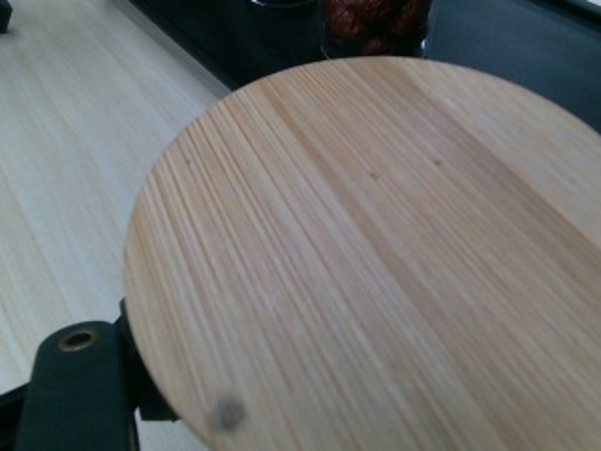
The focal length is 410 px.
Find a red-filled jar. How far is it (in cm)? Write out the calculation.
Location: (372, 27)
Opposite edges: (323, 29), (427, 29)
Size in the image = 427 - 323 = 104 px
Physical size ≈ 5.5 cm
Depth = focal length · physical size / size in the image = 410 · 5.5 / 104 = 21.7 cm
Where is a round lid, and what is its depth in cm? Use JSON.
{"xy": [402, 245], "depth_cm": 6.5}
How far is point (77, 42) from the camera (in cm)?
27.0
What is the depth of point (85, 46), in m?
0.27
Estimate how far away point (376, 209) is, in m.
0.07
